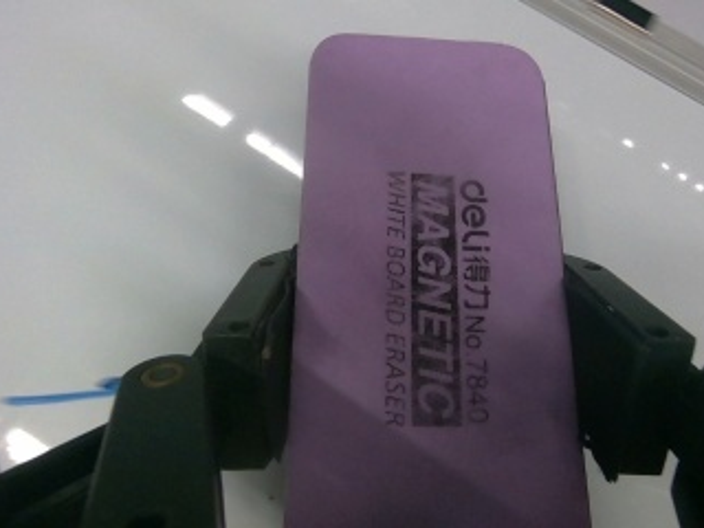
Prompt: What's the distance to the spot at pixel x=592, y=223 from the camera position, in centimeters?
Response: Estimated at 12.5 centimeters.

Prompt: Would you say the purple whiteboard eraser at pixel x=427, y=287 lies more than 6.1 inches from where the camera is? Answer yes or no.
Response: no

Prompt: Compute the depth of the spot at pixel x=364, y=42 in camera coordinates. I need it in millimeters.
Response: 88 millimeters from the camera.

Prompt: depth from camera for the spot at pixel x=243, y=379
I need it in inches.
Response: Depth: 2.6 inches.

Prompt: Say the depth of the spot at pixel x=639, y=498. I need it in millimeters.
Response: Estimated at 106 millimeters.

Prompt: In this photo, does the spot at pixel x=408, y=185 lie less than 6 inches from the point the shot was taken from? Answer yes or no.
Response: yes

